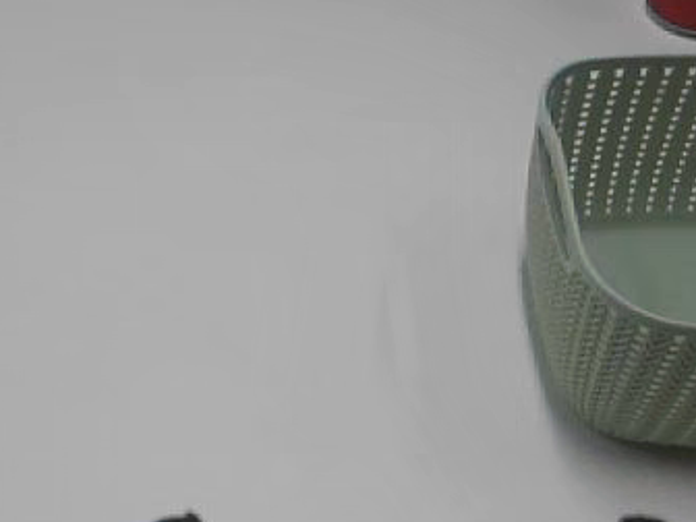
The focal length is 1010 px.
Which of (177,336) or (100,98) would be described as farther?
(100,98)

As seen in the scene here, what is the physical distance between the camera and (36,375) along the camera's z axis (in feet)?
1.373

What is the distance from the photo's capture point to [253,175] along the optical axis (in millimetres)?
507

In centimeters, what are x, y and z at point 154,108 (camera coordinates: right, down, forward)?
(-10.0, -7.8, 53.7)

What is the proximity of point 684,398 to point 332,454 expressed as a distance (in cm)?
13.6

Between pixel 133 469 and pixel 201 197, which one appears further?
pixel 201 197

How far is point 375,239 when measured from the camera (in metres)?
0.481

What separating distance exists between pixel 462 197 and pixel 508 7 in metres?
0.171

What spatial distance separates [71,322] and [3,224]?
69 mm

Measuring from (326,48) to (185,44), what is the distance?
7.8 centimetres

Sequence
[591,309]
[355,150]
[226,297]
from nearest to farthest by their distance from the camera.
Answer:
[591,309] → [226,297] → [355,150]

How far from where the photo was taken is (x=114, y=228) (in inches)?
18.78

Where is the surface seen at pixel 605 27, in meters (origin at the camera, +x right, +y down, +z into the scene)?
(0.153, -0.138, 0.609)

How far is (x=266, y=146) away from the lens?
0.523 m

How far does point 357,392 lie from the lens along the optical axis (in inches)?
16.51

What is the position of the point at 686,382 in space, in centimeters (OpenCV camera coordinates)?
(11.7, 4.2, 34.4)

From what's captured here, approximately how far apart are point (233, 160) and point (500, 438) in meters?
0.201

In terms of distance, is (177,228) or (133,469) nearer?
(133,469)

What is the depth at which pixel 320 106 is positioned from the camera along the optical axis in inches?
21.47

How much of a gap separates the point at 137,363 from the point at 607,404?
19.2 cm

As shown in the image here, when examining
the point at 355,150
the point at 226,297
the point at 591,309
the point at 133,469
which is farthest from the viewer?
the point at 355,150

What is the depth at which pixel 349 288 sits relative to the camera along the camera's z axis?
45.8 cm

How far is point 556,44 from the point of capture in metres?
0.595
